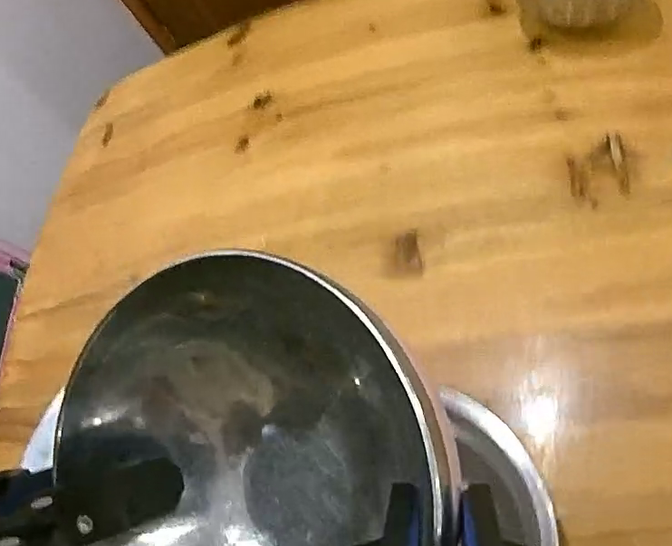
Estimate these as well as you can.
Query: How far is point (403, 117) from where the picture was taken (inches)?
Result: 15.5
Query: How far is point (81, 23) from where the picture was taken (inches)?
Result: 52.0
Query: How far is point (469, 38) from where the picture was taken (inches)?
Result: 16.2
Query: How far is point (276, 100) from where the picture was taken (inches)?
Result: 18.6
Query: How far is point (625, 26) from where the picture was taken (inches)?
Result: 14.0
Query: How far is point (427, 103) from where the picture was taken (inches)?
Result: 15.4
